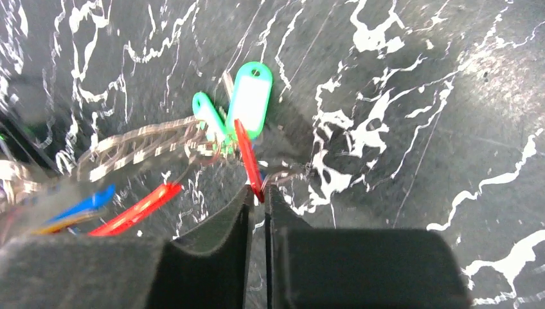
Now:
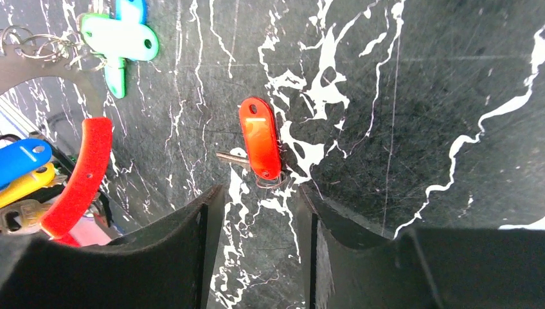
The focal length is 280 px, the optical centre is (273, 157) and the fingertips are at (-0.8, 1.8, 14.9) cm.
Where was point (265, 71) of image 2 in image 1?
[317, 105]
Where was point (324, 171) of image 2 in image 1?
[344, 198]
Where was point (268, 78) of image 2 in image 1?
[318, 111]
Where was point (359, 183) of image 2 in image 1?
[373, 212]
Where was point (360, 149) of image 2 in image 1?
[383, 186]
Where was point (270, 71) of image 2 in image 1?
[323, 106]
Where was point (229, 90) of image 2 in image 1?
[273, 111]
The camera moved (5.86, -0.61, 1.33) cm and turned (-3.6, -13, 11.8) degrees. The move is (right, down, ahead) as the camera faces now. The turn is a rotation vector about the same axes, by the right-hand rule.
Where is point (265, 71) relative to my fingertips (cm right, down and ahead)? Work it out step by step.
Same point in image 1: (317, 105)
Lens distortion: small
Corrected for the turn = (317, 105) rotated by (3.6, 13, -11.8) degrees = (372, 67)
Shift in x = 372 - 265 = 107 px
Pixels from centre = 372 - 273 = 99 px
Depth = (focal length * move right - pixels from centre * move ahead) / shift = (280 * 5.86 - 99 * 1.33) / 107 = (1640.8 - 131.67) / 107 = 1509.13 / 107 = 14.1 cm
Right of the camera = (x - centre x) * depth / focal length = (265 - 273) * 14.1 / 280 = -0.4 cm
Down from the camera = (y - centre y) * depth / focal length = (71 - 157) * 14.1 / 280 = -4.3 cm
From the fingertips = (right, down, depth) - fingertips = (-0.4, -4.3, 14.1) - (-0.8, 1.8, 14.9) = (0.4, -6.1, -0.8) cm
If I closed now, would that point be between the fingertips? no
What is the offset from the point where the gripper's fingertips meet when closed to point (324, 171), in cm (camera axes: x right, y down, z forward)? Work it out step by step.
Same point in image 1: (344, 198)
Lens distortion: small
Corrected for the turn = (344, 198) rotated by (3.6, 13, -11.8) degrees = (422, 160)
Shift in x = 422 - 324 = 98 px
Pixels from centre = 422 - 273 = 149 px
Depth = (focal length * move right - pixels from centre * move ahead) / shift = (280 * 5.86 - 149 * 1.33) / 98 = (1640.8 - 198.17) / 98 = 1442.63 / 98 = 14.7 cm
Right of the camera = (x - centre x) * depth / focal length = (324 - 273) * 14.7 / 280 = 2.7 cm
Down from the camera = (y - centre y) * depth / focal length = (171 - 157) * 14.7 / 280 = 0.7 cm
From the fingertips = (right, down, depth) - fingertips = (2.7, 0.7, 14.7) - (-0.8, 1.8, 14.9) = (3.5, -1.1, -0.2) cm
If I closed now, would that point be between the fingertips? maybe
